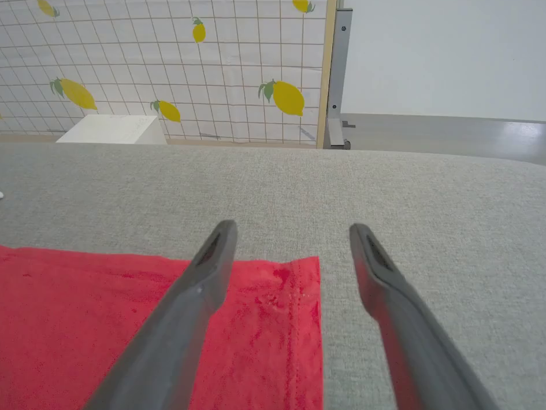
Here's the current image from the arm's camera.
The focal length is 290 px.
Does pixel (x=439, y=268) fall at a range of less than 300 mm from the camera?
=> yes
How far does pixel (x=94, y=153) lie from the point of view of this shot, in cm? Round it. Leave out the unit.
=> 31
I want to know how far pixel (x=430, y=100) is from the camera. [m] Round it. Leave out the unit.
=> 0.87
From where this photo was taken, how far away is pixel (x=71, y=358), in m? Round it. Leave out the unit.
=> 0.15
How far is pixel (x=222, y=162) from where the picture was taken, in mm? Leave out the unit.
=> 287
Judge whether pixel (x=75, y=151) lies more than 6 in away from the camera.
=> yes
